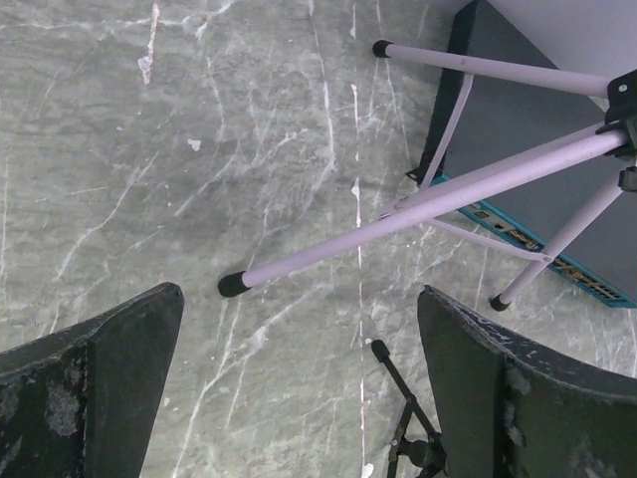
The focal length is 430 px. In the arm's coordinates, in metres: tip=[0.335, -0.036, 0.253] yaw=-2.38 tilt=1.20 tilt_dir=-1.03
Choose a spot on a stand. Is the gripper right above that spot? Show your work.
Stand: at (426, 453)
Where the gripper would land: (161, 325)
Error right in the image ~ 0.222 m
Error up in the image ~ -0.105 m
Image right, in the arm's axes = (cos(yaw), sin(yaw)) = (cos(-2.38), sin(-2.38)) = (-0.724, -0.690)
Image up, in the arm's axes = (-sin(yaw), cos(yaw)) = (0.690, -0.724)
Move = error right * image right + error up * image up = 0.222 * (-0.724, -0.690) + (-0.105) * (0.690, -0.724) = (-0.233, -0.077) m
New position = tip + move = (0.335, -0.036) + (-0.233, -0.077) = (0.102, -0.113) m
Length of the move = sqrt((-0.233)**2 + (-0.077)**2) = 0.245 m
Lined up (within 0.02 m)? 0.245 >= 0.02, so no
